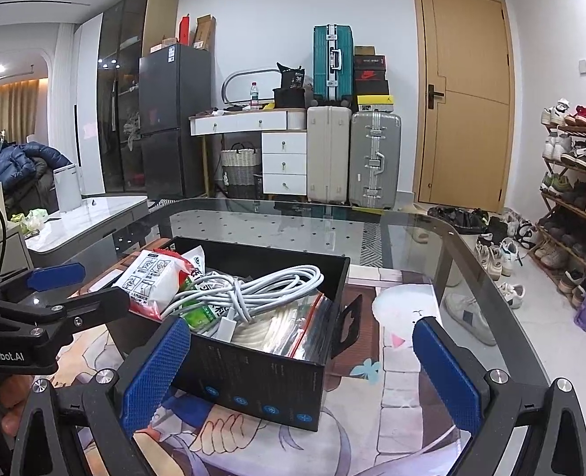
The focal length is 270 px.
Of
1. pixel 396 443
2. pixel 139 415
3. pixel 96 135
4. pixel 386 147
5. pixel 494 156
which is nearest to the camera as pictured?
pixel 139 415

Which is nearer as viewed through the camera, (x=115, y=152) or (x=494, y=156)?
(x=494, y=156)

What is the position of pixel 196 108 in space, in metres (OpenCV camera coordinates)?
(-0.882, -1.173, 2.162)

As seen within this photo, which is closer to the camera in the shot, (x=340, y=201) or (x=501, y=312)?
(x=501, y=312)

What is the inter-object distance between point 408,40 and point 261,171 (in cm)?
174.0

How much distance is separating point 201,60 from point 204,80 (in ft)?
0.709

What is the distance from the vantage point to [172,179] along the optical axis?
89.05 inches

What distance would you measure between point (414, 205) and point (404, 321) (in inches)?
80.28

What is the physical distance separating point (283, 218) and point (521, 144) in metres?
2.408

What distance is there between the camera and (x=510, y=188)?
1892mm

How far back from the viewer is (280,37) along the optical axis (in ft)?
6.387

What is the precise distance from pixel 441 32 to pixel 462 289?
2.466 metres

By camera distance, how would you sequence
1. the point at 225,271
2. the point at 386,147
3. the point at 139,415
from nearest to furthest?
the point at 139,415 → the point at 225,271 → the point at 386,147

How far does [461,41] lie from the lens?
1549 millimetres

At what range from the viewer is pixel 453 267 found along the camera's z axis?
1.217 ft

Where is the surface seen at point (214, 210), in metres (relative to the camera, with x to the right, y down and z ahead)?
(-0.207, -0.073, 0.692)

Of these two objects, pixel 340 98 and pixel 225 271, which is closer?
pixel 225 271

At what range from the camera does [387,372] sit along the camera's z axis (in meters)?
0.194

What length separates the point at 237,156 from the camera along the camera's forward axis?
210.1 centimetres

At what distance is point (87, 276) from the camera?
0.334 meters

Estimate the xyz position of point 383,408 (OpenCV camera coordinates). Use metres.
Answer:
(0.065, 0.124, 0.163)

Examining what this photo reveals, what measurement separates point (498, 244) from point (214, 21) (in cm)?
310.9

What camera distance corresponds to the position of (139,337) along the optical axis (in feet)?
0.528
